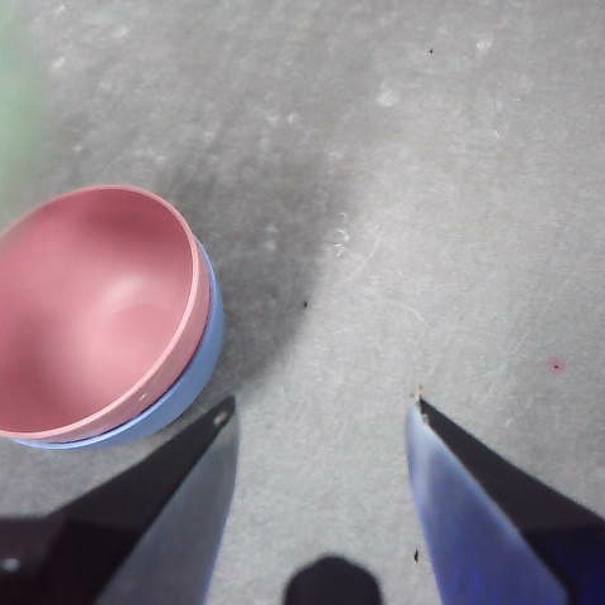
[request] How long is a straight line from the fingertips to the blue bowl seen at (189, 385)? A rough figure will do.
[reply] ~18cm
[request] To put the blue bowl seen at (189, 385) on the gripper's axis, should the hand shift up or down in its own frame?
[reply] down
